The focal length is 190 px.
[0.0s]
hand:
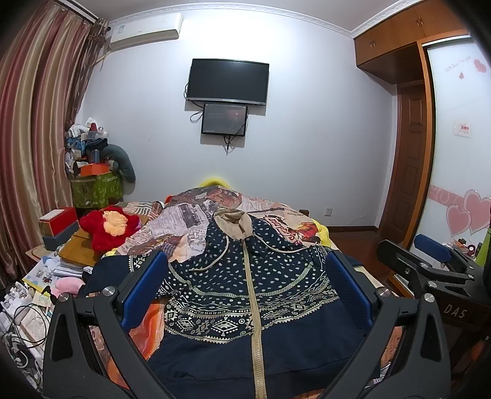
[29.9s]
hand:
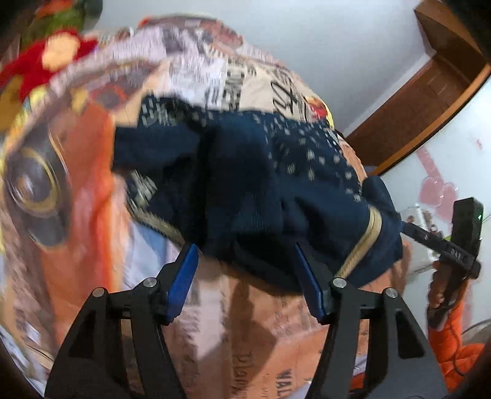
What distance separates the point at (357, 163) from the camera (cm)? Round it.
around 45 centimeters
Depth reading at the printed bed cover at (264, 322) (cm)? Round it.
around 14 centimeters
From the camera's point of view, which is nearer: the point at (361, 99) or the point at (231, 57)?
the point at (231, 57)
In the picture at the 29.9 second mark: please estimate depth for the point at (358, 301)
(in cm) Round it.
around 6 centimeters
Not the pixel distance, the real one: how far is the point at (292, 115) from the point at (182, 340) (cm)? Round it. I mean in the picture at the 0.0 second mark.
around 187 centimeters
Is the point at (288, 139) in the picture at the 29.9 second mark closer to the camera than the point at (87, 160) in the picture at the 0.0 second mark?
yes
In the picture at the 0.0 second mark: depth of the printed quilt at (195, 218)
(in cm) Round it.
around 86 centimeters
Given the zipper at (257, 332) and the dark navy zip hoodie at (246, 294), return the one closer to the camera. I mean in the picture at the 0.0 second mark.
the zipper
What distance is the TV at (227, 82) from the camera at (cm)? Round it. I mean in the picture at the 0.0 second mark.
around 147 centimeters
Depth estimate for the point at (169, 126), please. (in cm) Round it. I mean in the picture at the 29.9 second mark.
around 25 centimeters
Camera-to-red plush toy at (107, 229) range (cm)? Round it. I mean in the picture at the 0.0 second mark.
around 59 centimeters
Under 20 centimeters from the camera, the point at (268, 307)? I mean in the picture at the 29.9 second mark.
yes
